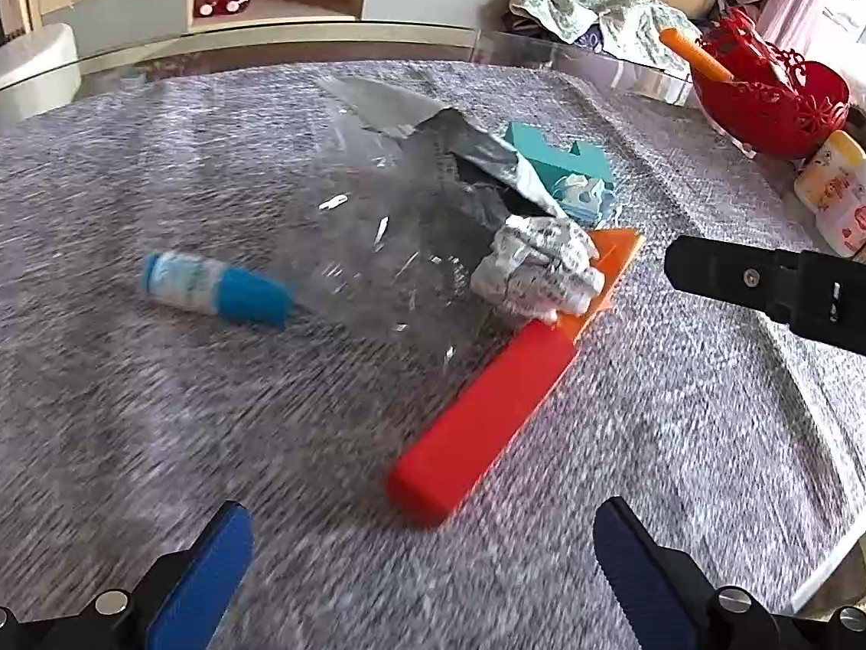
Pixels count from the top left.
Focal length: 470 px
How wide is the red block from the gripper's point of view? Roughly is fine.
20mm
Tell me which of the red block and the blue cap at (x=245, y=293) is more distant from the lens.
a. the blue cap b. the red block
a. the blue cap
